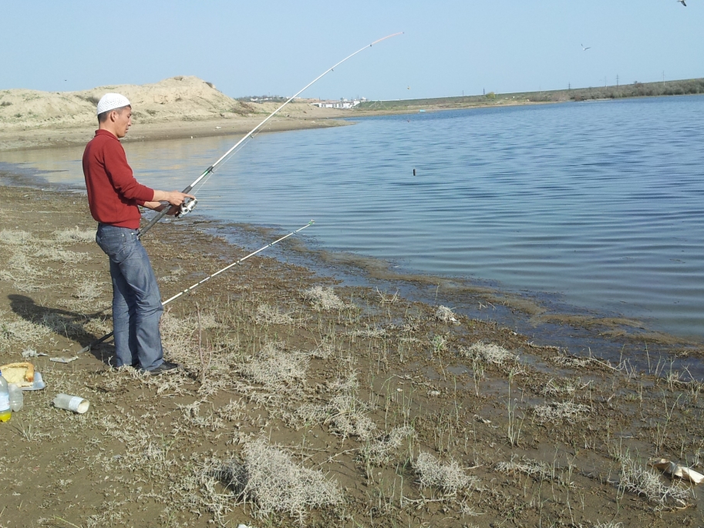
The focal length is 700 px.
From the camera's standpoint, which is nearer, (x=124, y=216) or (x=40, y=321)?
(x=124, y=216)

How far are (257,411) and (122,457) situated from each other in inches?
39.6

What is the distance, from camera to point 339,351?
6.48 meters

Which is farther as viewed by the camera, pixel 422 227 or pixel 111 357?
pixel 422 227

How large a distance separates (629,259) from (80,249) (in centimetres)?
828

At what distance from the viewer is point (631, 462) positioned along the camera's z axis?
4.35 meters

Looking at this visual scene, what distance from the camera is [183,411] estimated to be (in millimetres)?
5157

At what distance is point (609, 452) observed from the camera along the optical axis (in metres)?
4.57

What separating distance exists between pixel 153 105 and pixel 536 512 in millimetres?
53503

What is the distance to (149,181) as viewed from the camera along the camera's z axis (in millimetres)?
21433

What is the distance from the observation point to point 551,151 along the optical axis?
28.7 metres

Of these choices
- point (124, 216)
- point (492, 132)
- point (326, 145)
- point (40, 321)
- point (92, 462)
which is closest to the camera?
point (92, 462)

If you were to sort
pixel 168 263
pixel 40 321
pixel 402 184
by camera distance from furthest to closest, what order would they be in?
pixel 402 184 → pixel 168 263 → pixel 40 321

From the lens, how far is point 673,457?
4488mm

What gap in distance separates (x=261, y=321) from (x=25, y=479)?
10.8 feet

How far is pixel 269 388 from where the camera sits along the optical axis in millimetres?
5512

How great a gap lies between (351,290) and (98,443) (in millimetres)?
4603

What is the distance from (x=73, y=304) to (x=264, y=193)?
1223 cm

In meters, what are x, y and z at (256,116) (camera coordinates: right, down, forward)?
(-7.95, -12.39, 59.03)

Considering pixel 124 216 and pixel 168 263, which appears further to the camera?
pixel 168 263

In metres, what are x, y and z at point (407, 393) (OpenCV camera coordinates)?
(0.44, 1.02, 5.57)

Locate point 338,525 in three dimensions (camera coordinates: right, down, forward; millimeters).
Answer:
(-70, 1395, 3824)

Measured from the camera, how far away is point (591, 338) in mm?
6896
